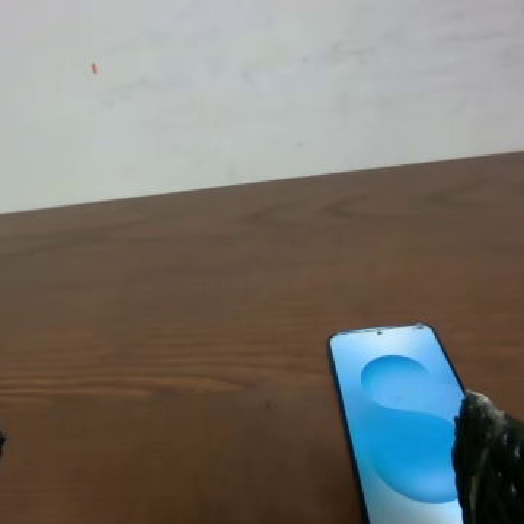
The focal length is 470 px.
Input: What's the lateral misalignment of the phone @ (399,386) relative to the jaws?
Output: 100 mm to the right
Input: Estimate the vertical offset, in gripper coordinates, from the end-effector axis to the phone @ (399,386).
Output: 124 mm down
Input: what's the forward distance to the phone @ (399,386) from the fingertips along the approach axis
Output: 157 mm
